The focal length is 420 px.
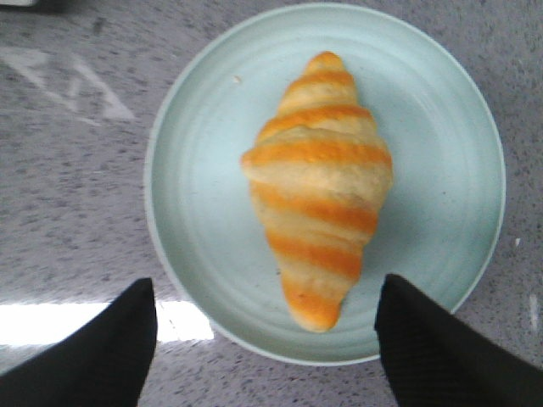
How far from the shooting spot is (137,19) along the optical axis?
0.261 m

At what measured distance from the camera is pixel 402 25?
242 mm

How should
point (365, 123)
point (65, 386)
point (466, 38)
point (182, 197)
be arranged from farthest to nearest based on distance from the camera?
point (466, 38) > point (182, 197) > point (365, 123) > point (65, 386)

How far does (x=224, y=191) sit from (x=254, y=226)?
2.8 centimetres

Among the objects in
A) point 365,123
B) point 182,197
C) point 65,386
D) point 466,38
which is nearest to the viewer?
point 65,386

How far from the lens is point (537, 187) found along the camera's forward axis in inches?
10.54

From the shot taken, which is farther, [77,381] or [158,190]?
[158,190]

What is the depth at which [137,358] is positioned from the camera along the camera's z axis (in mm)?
92

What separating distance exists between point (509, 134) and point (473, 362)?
0.240 m

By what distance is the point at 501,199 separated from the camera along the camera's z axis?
0.774 feet

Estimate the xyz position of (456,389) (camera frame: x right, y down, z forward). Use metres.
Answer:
(0.032, 0.033, 0.071)

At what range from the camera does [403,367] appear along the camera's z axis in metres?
0.097

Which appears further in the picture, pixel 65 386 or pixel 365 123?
pixel 365 123

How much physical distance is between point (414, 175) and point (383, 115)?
0.042 meters

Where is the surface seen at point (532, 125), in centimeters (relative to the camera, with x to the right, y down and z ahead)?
(16.9, -4.4, 27.1)

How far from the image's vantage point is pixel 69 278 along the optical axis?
24.4 centimetres

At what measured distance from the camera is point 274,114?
25.7cm

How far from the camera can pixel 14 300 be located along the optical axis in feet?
0.791

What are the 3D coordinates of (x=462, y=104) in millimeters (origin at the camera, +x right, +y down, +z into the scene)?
(114, -53, 249)

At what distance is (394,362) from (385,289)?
17 millimetres

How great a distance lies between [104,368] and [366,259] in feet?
0.649

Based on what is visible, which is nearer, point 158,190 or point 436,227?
point 158,190

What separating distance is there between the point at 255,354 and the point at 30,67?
218 millimetres
